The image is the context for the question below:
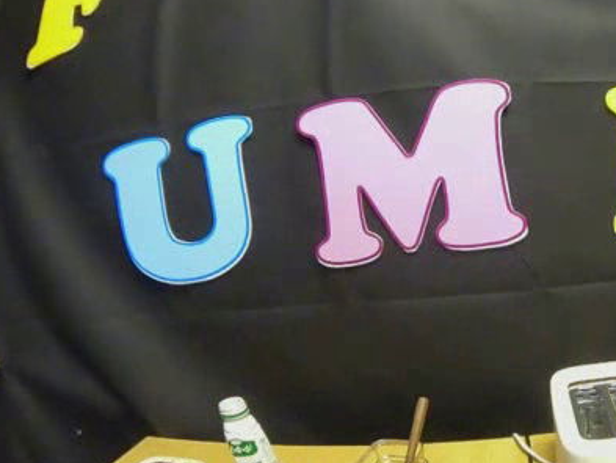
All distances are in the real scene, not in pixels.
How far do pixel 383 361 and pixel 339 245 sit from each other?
0.814 ft

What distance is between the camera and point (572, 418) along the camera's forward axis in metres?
0.44

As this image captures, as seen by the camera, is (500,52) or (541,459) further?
(500,52)

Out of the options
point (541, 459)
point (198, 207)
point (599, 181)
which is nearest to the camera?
point (541, 459)

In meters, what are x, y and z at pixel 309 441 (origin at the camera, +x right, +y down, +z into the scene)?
(-0.026, 0.466, 0.939)

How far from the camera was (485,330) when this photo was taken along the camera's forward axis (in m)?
0.82

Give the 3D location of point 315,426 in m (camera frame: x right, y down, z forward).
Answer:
(-0.008, 0.423, 0.931)

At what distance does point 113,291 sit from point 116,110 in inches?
16.05

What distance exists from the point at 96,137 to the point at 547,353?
1.02m

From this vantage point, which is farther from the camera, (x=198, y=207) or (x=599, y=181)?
(x=198, y=207)

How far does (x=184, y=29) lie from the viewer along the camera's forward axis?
3.045ft

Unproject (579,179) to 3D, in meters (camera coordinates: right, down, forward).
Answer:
(0.449, -0.107, 0.757)

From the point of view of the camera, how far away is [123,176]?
98.5cm

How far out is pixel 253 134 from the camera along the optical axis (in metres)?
0.91

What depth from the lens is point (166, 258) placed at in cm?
96.9

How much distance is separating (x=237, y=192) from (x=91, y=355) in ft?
1.82

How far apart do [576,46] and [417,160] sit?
0.37 m

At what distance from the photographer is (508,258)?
80.1cm

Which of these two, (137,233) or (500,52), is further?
(137,233)

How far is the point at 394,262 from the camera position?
0.86m

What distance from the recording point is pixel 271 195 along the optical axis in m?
0.91

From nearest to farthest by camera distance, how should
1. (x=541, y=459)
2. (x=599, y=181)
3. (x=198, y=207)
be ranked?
(x=541, y=459)
(x=599, y=181)
(x=198, y=207)

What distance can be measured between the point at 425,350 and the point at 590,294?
316mm
